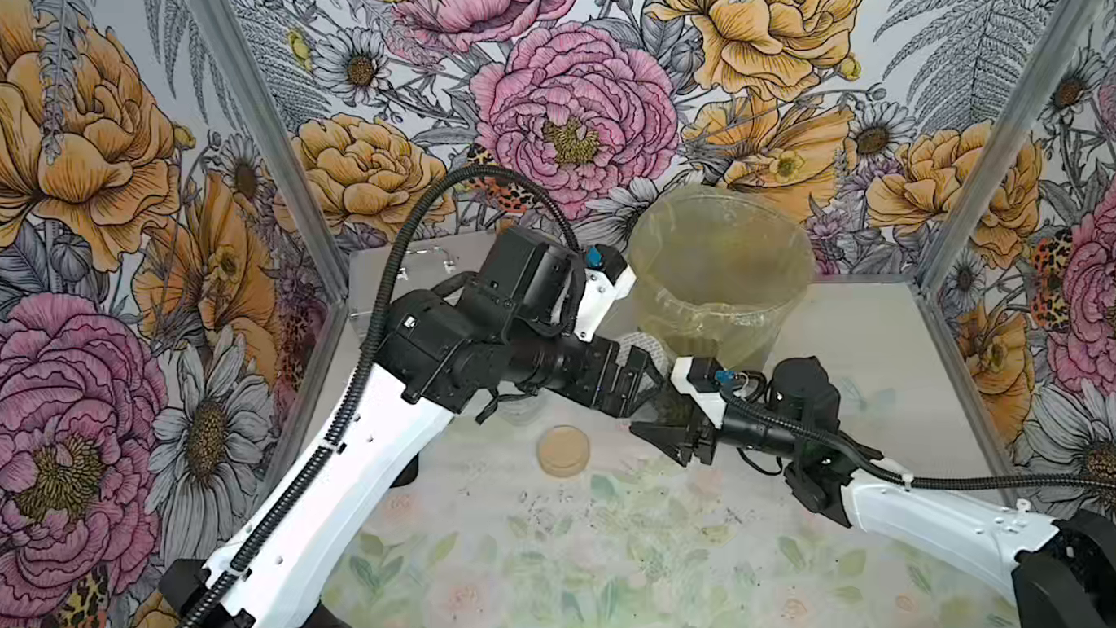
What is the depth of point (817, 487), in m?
0.643
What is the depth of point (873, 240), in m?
1.212
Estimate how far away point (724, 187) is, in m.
1.106
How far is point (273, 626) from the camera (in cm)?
39.8
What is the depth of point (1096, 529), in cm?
46.1
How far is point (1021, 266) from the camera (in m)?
1.007
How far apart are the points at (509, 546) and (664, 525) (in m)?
0.229
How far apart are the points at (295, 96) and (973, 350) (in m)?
1.244
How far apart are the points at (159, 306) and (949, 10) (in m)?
1.142
